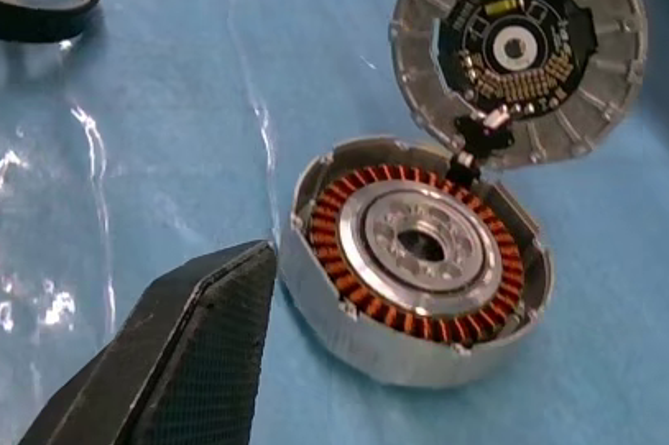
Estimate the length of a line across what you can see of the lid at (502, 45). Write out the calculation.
Actual span: about 9.1 cm
Opposite edges: (397, 72), (642, 11)
Span in the image = sqrt((642 - 397)^2 + (72 - 11)^2) = 252 px
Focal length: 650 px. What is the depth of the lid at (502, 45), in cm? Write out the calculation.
Depth = focal length * actual span / span in the image = 650 * 9.1 / 252 = 23.5 cm
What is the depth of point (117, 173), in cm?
22.7
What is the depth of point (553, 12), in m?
0.23
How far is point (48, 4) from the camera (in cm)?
25.0
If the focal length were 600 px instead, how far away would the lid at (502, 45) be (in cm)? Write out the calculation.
Depth = focal length * actual span / span in the image = 600 * 9.1 / 252 = 21.7 cm
